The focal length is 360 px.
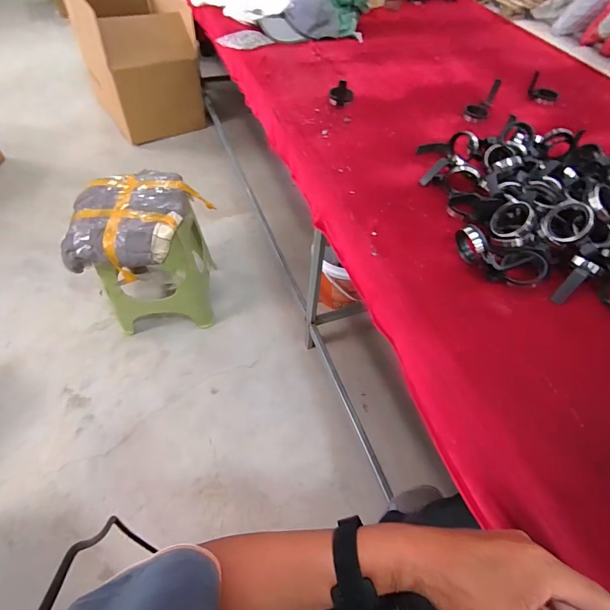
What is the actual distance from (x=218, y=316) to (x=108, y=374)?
1.312ft

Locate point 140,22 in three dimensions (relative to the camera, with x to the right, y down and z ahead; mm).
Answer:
(-713, -1219, 1616)

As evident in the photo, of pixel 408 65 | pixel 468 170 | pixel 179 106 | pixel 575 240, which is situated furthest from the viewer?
pixel 179 106

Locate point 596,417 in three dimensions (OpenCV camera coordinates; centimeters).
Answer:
(40.5, 15.7, 49.8)

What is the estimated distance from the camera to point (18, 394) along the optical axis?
1.14m

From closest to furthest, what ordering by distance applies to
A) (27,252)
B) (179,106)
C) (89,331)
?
1. (89,331)
2. (27,252)
3. (179,106)

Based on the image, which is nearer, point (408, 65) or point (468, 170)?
point (468, 170)

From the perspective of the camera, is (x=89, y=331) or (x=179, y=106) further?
(x=179, y=106)

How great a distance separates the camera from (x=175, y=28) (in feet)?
5.51

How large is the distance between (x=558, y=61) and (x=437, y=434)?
1328 mm

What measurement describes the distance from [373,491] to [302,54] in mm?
1327

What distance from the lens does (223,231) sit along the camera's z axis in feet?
5.12

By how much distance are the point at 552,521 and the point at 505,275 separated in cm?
37.8

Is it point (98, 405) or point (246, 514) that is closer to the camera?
point (246, 514)

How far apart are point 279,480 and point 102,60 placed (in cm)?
190.7

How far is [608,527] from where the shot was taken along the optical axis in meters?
0.42

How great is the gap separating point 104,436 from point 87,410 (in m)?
0.11

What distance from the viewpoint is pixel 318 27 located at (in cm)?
118.1

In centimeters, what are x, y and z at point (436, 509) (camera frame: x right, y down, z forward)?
(22.8, 35.4, 62.0)

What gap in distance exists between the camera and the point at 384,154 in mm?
834

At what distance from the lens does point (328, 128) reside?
0.90m

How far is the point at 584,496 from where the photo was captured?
44.3cm

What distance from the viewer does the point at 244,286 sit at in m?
1.41
